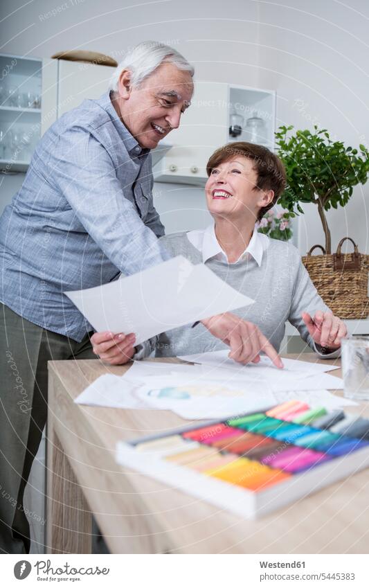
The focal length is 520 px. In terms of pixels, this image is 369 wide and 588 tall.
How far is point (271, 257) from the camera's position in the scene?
4.22ft

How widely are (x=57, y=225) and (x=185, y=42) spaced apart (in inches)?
66.5

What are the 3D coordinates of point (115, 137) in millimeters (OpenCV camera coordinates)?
(-136, -311, 1034)

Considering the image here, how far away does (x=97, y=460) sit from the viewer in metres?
0.50

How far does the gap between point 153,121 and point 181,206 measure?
4.95 feet

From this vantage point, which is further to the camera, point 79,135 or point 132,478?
point 79,135

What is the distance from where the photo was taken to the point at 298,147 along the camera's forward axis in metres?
1.65

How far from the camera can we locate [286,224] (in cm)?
183

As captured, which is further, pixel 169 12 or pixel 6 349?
pixel 169 12

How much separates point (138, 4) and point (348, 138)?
3.69ft

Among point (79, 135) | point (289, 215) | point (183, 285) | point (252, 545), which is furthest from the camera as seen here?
point (289, 215)

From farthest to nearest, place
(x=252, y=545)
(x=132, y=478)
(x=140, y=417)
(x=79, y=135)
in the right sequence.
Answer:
(x=79, y=135) > (x=140, y=417) > (x=132, y=478) > (x=252, y=545)

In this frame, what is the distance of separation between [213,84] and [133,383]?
1912 millimetres

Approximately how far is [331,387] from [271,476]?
1.37 ft

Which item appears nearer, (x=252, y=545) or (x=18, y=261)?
(x=252, y=545)

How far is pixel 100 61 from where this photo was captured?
7.11 ft

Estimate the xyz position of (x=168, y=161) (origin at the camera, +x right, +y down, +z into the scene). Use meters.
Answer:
(-0.07, -0.58, 2.26)

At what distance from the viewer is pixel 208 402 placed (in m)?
0.59

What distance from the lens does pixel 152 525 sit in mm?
350

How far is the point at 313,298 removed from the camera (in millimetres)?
1238

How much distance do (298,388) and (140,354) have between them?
0.33m

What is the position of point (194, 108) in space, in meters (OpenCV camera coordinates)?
(0.05, -0.83, 2.33)

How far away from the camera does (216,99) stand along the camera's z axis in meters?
2.29
